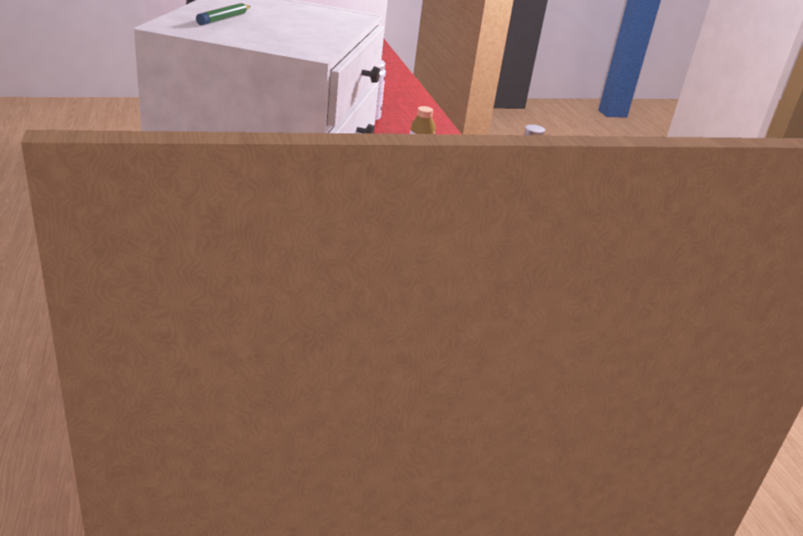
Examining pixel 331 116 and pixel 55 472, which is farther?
pixel 55 472

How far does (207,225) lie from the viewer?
51.0 cm

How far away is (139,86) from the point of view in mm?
1123

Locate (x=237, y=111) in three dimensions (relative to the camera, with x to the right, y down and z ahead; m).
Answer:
(-0.244, -0.232, 1.110)

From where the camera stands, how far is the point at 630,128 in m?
4.21

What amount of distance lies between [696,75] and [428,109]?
2.83 m

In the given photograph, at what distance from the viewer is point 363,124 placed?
130.7cm

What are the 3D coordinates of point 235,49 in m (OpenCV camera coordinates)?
(-0.236, -0.310, 1.063)

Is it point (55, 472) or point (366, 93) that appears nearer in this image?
point (366, 93)

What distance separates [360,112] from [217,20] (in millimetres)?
271

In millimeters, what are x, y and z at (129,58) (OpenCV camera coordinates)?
(-1328, -1022, 3646)

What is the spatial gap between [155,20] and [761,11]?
3.12 meters

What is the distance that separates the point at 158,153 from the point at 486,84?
2.09 metres

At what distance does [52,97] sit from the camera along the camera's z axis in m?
3.63

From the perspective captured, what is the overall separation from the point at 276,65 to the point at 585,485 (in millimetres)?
692

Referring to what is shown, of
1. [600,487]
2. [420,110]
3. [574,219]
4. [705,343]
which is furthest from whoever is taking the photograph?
[420,110]

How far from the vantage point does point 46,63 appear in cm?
354.3

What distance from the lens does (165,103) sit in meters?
1.13

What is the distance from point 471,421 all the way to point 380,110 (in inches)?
45.56

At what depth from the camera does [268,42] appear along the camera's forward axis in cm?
110.2

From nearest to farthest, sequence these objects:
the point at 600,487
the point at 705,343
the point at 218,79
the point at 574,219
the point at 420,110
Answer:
the point at 574,219 → the point at 705,343 → the point at 600,487 → the point at 218,79 → the point at 420,110

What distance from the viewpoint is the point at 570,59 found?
14.463ft
